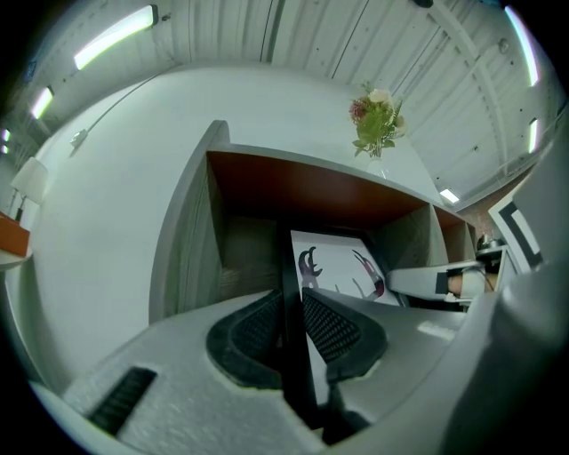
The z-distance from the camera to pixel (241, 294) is 17 centimetres.
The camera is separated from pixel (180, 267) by 7 centimetres.
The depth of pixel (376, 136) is 22 centimetres.
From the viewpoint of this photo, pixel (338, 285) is 13 centimetres away.
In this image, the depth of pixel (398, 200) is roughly 15 centimetres.
